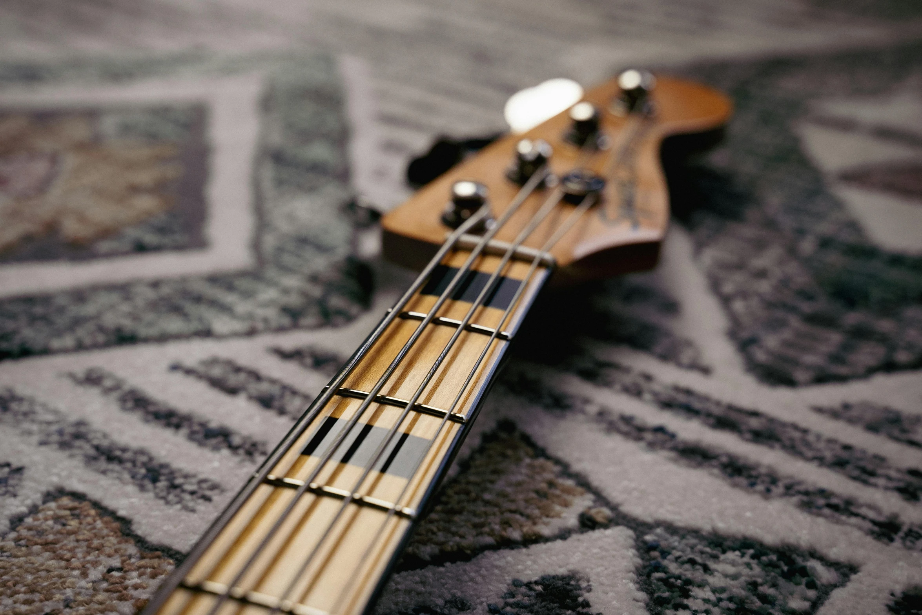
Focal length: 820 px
Q: Along its longest axis, how long is the fret at [340, 494]? Roughly is fine.
A: 4 cm
Q: Could you tell me how far apart the black fret inlay marker at [367, 446] and the fret at [340, 494] really are? Roughly is fine.
A: 2 cm
Q: What's the distance to the black fret inlay marker at [367, 446] from the camera position? Roughly is fine.
A: 24 cm
Q: Next: overall length of the black fret inlay marker at [367, 446]. Roughly is fine.
A: 3 cm
